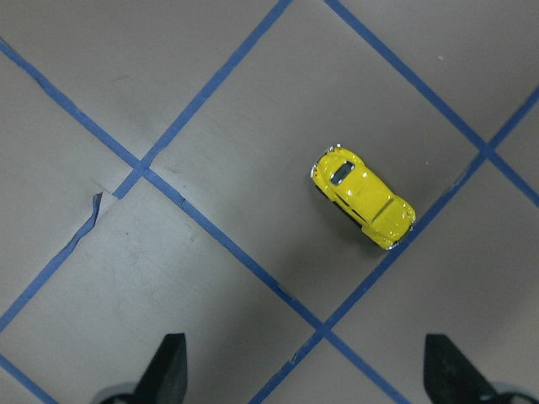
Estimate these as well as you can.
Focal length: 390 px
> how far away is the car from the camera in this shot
roughly 35.7 centimetres
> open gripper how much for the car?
roughly 4.4 centimetres
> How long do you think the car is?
roughly 10.8 centimetres
